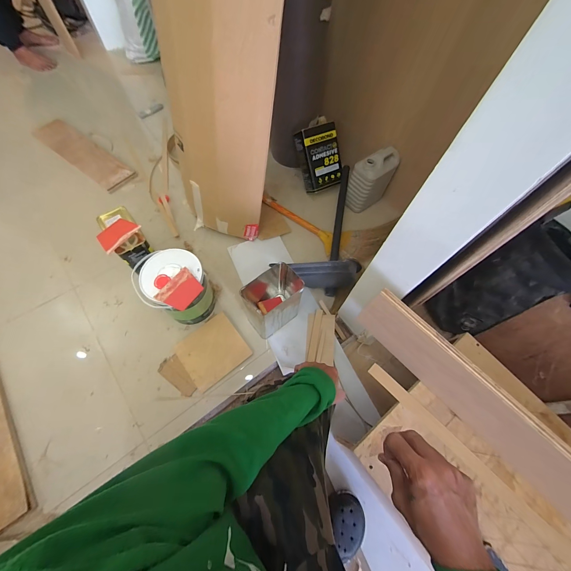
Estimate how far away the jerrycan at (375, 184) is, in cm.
105.9
